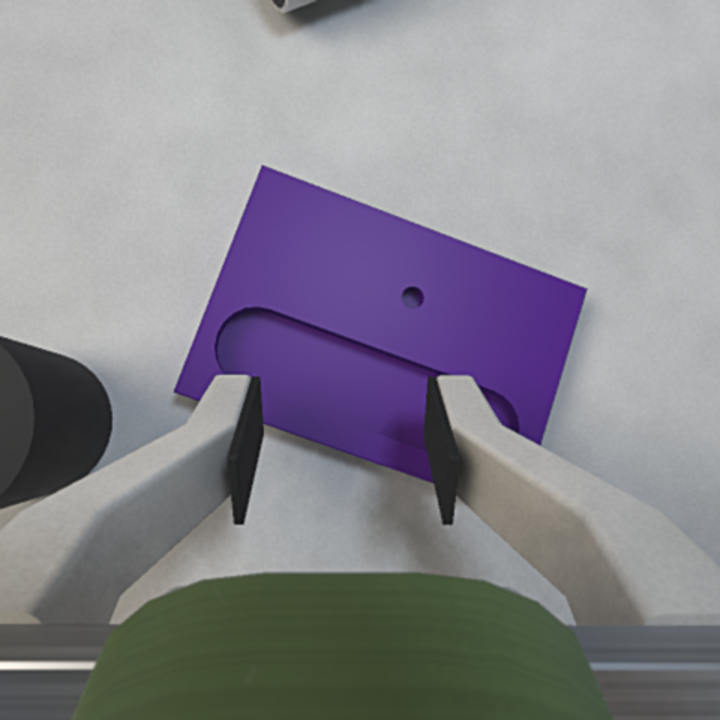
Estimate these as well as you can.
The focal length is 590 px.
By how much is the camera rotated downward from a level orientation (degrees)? Approximately 81°.
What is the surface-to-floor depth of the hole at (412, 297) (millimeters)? Approximately 5 mm.
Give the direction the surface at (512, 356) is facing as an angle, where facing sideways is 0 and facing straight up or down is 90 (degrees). Approximately 90°.
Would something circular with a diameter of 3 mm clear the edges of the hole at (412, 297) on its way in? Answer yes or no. Yes.
